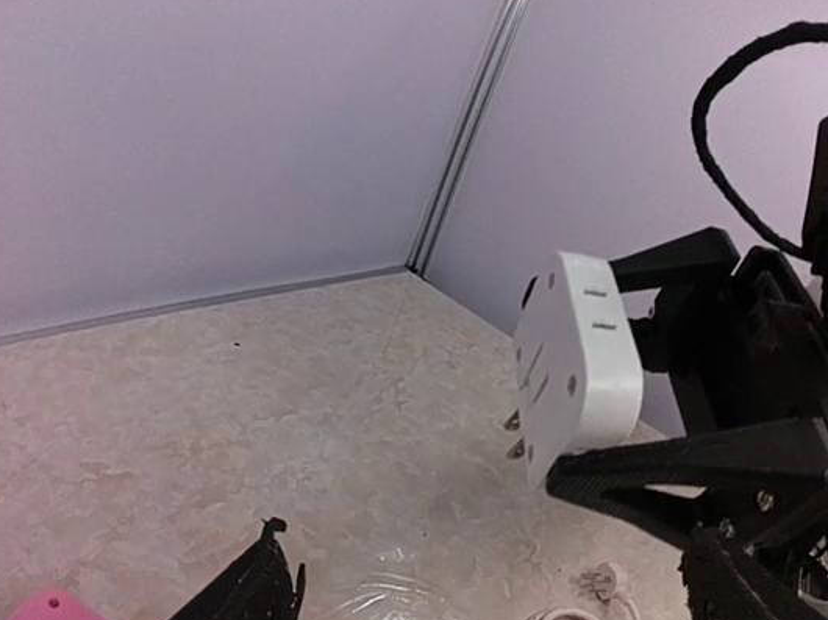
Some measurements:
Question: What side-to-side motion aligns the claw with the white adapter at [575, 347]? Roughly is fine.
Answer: 2 cm right.

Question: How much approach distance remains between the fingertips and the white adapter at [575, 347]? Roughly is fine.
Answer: About 5 cm.

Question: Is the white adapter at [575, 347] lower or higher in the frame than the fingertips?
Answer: Higher.

